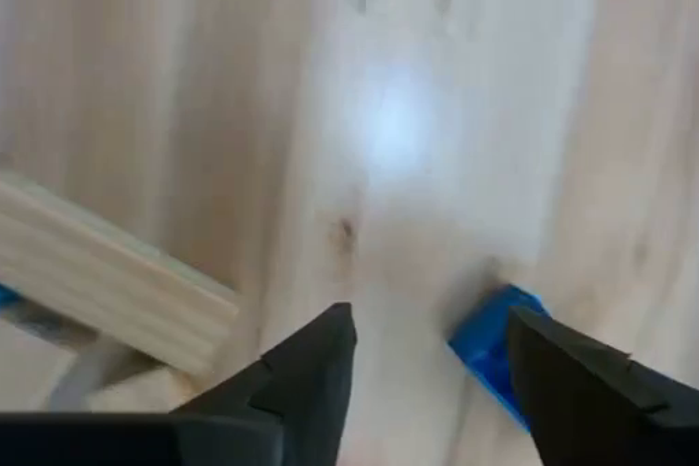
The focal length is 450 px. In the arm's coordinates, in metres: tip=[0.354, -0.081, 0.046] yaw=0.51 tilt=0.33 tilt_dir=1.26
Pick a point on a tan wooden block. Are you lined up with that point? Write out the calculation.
Tan wooden block: pixel (80, 285)
Where the gripper would land: (388, 283)
Gap right in the image ≈ -0.090 m
Gap up in the image ≈ 0.007 m
Image right, in the arm's axes = (cos(yaw), sin(yaw)) = (cos(0.51), sin(0.51)) = (0.873, 0.488)
Image up, in the arm's axes = (-sin(yaw), cos(yaw)) = (-0.488, 0.873)
Move = gap right * image right + gap up * image up = -0.090 * (0.873, 0.488) + 0.007 * (-0.488, 0.873) = (-0.082, -0.038) m
Goal = tip + move = (0.354, -0.081) + (-0.082, -0.038) = (0.272, -0.119) m
Length of the move = sqrt((-0.082)^2 + (-0.038)^2) = 0.090 m
Lined up (within 0.02 m)? 0.090 >= 0.02, so no
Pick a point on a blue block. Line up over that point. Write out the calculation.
Blue block: pixel (488, 351)
Where the gripper would land: (388, 283)
Gap right in the image ≈ 0.032 m
Gap up in the image ≈ -0.023 m
Image right, in the arm's axes = (cos(yaw), sin(yaw)) = (cos(0.51), sin(0.51)) = (0.873, 0.488)
Image up, in the arm's axes = (-sin(yaw), cos(yaw)) = (-0.488, 0.873)
Move = gap right * image right + gap up * image up = 0.032 * (0.873, 0.488) + (-0.023) * (-0.488, 0.873) = (0.039, -0.004) m
Goal = tip + move = (0.354, -0.081) + (0.039, -0.004) = (0.393, -0.085) m
Length of the move = sqrt(0.039^2 + (-0.004)^2) = 0.039 m
Lined up already (within 0.02 m)? 0.039 >= 0.02, so no
